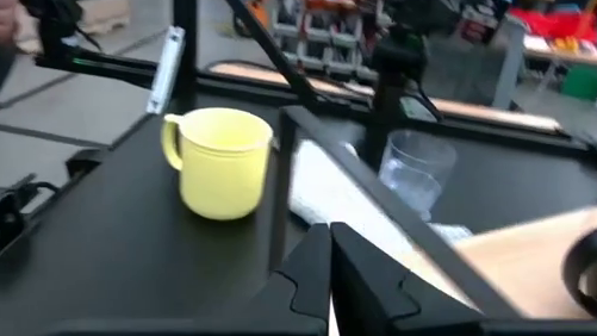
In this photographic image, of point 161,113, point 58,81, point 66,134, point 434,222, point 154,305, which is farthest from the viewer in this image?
point 58,81

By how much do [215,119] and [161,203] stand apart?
0.104 meters

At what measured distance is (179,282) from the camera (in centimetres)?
31.4

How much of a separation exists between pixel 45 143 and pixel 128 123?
0.437 meters

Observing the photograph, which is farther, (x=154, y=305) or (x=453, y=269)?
(x=154, y=305)

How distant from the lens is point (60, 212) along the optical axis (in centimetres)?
36.3

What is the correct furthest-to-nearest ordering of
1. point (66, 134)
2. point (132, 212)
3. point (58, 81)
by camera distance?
point (58, 81)
point (66, 134)
point (132, 212)

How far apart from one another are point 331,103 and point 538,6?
3949mm

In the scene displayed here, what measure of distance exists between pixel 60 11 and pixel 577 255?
75.6cm

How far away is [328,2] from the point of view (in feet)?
6.698

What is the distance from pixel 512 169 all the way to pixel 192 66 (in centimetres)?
53.5

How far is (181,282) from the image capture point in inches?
12.40

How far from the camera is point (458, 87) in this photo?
1.241 meters

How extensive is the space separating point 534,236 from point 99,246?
39.9 cm

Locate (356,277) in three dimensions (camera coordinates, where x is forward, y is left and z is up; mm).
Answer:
(74, -11, -21)

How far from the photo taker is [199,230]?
0.371 m

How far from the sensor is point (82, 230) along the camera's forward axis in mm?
347

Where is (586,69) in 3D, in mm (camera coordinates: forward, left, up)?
(3554, -2622, 894)

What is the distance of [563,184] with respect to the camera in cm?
56.4

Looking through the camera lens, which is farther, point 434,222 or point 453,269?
point 434,222

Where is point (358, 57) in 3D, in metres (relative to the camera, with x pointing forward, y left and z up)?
(2.143, -0.326, 0.607)

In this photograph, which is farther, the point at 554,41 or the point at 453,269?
the point at 554,41

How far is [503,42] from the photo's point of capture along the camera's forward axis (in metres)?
1.106
